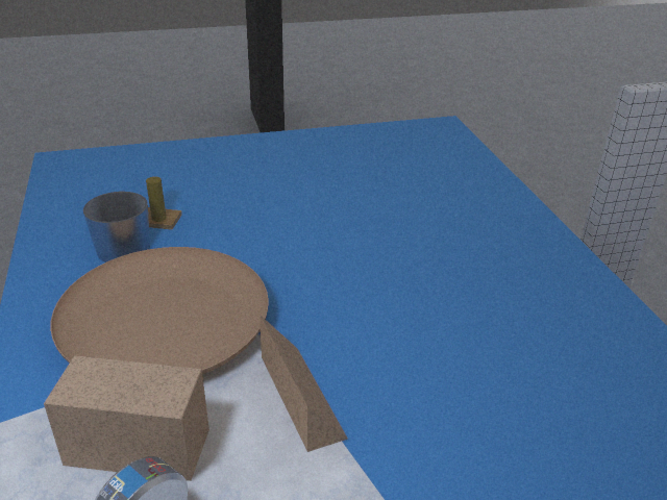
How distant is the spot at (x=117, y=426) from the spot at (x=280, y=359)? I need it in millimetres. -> around 177 millimetres
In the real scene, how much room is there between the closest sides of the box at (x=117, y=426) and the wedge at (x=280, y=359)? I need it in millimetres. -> around 85 millimetres
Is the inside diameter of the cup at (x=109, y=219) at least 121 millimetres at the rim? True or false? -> false
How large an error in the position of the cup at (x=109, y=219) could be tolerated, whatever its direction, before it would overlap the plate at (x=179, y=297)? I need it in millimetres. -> around 21 millimetres
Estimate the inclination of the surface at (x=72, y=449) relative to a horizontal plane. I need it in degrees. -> around 90 degrees
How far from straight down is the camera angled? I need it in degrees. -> around 56 degrees
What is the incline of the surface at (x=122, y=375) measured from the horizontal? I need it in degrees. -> around 0 degrees
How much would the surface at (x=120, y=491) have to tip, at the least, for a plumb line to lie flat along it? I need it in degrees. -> around 71 degrees
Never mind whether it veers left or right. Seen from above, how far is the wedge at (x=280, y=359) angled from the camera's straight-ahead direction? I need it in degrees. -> around 24 degrees
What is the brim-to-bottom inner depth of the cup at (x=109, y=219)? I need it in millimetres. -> around 65 millimetres
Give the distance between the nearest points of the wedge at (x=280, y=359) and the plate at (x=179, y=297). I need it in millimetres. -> around 10 millimetres
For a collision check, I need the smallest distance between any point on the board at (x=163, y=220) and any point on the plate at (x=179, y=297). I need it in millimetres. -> around 97 millimetres
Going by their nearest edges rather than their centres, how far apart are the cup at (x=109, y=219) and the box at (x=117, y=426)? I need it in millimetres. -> around 281 millimetres
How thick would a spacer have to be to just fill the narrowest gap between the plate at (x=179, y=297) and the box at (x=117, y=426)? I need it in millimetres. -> around 29 millimetres
